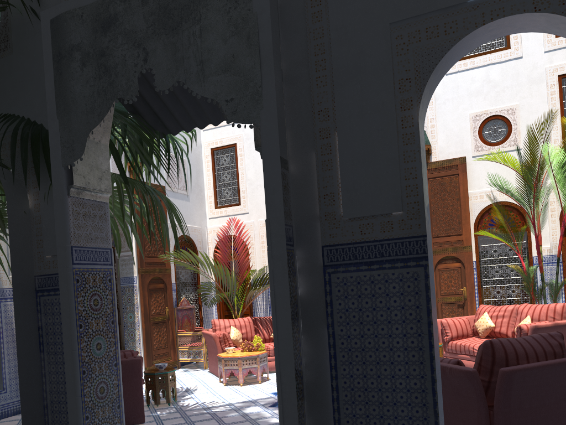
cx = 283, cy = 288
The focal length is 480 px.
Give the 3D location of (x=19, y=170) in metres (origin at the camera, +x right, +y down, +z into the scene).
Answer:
(-1.59, -0.72, 2.92)

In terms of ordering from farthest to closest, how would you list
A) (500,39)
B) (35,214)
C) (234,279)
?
1. (500,39)
2. (234,279)
3. (35,214)

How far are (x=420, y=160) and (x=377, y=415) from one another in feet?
3.57

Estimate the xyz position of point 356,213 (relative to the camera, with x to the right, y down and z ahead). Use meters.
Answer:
(0.32, -0.33, 2.09)

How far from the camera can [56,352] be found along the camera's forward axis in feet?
9.33

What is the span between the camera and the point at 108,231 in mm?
2643

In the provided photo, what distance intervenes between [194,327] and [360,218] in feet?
17.7

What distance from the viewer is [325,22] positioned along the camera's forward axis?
6.97 feet

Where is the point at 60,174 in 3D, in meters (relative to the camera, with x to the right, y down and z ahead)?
(-1.10, -0.57, 2.40)

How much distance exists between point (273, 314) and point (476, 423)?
1.33 m

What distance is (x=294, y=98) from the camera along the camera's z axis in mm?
2208

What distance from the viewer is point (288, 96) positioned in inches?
87.4

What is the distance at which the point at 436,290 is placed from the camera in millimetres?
6353

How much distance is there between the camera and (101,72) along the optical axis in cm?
227

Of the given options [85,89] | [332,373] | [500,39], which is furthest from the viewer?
[500,39]

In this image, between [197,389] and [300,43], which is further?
[197,389]

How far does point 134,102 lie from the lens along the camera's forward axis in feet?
10.2

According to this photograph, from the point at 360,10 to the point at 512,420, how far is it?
2.06 m

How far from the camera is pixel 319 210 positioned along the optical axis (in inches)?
85.2

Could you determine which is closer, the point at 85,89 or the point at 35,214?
the point at 85,89

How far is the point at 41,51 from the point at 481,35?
94.7 inches

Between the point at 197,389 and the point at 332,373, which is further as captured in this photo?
the point at 197,389

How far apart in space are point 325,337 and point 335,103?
1032 mm
